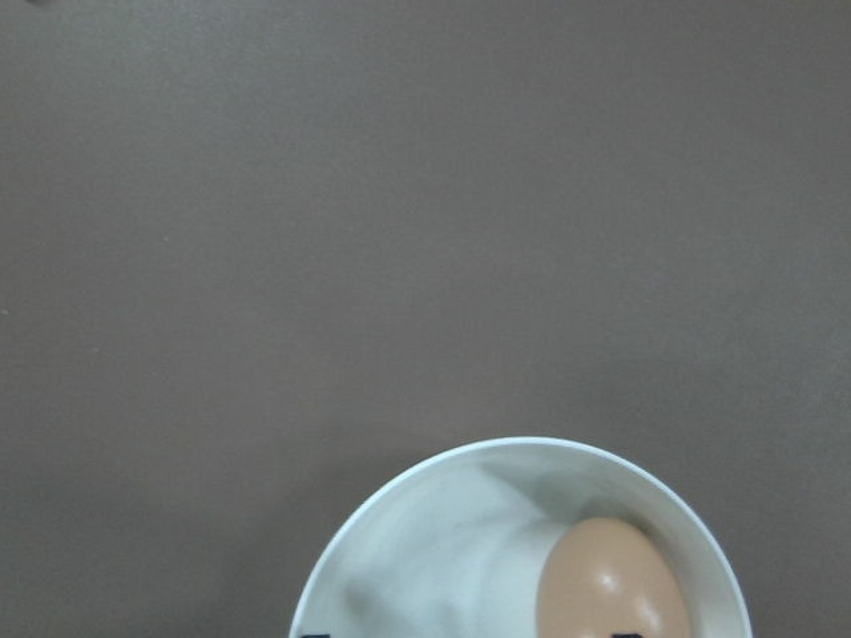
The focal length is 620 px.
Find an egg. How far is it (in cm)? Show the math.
Pixel: (607, 585)
Endpoints: (541, 578), (674, 578)
Apparent size = 674 - 541 = 133 px
True size ≈ 3.6 cm
Distance from the camera = focal length · true size / apparent size = 620 · 3.6 / 133 = 16.8 cm
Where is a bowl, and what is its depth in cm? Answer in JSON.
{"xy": [442, 554], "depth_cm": 19.6}
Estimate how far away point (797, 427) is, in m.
0.212
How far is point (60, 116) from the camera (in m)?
0.207
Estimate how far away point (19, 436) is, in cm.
19.6
